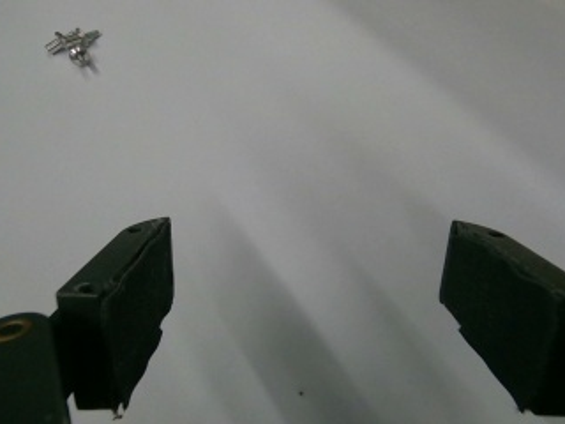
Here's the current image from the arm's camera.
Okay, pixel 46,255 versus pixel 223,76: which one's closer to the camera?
Pixel 46,255
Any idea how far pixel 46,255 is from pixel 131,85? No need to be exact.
88 mm
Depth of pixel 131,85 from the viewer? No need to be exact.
183 mm
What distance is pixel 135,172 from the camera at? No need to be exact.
161 mm
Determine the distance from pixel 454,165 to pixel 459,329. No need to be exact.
74 mm
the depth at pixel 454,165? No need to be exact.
146 mm
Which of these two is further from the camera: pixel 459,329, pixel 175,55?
Pixel 175,55
